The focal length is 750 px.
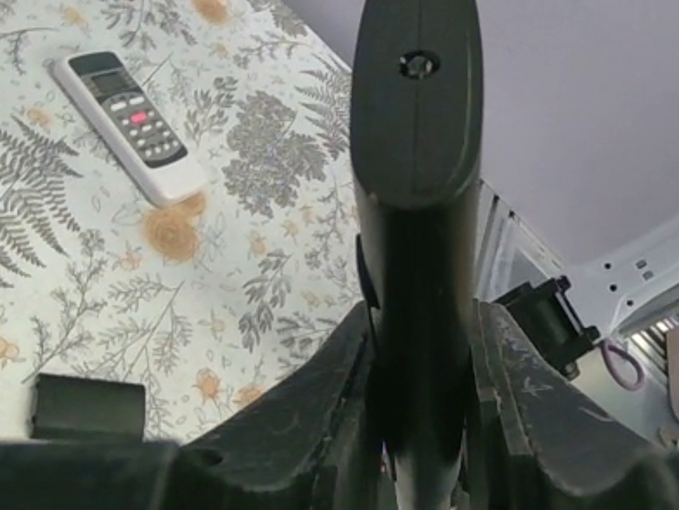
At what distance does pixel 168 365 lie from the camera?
0.522m

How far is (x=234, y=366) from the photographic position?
0.554 metres

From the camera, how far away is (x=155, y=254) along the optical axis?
0.558 meters

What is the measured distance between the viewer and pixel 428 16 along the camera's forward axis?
8.3 cm

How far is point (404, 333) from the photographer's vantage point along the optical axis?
92 mm

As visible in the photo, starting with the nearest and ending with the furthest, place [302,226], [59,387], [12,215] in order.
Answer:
[59,387], [12,215], [302,226]

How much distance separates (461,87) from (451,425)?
58mm

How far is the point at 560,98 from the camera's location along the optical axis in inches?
32.56

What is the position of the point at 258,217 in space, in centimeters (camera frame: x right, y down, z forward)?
(-6.6, -3.2, 64.6)

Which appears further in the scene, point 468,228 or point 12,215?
point 12,215

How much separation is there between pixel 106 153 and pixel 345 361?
20.02 inches

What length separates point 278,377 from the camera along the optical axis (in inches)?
22.65

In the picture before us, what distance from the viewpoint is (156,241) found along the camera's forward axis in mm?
566

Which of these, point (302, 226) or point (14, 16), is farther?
point (302, 226)

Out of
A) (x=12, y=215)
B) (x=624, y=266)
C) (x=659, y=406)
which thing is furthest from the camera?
(x=659, y=406)

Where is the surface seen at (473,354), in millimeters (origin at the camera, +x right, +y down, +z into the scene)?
(20, 14, 107)

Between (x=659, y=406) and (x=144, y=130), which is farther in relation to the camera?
(x=659, y=406)

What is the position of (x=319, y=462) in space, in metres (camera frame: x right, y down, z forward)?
(-0.002, 0.020, 0.072)

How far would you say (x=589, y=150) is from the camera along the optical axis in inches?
33.71

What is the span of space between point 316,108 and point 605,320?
1.210ft

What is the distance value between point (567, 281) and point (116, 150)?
1.190 feet

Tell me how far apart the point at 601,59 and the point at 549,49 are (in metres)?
0.059

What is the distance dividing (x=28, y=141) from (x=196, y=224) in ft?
0.425
